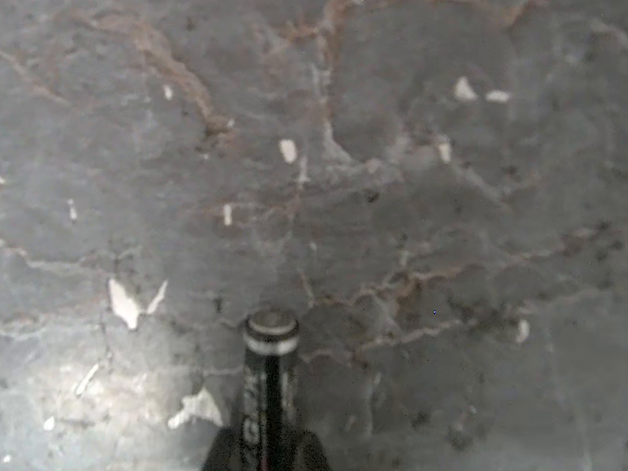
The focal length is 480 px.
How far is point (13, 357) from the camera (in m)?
0.098
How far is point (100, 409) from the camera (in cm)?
9.8
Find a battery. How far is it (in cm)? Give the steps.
Position in the image: (268, 425)
Edges: (239, 430), (296, 430)
Size in pixels = 296 - 239 = 57 px
Actual size ~ 1.1 cm
Depth = focal length * actual size / size in pixels = 480 * 1.1 / 57 = 9.3 cm
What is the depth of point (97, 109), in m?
0.088
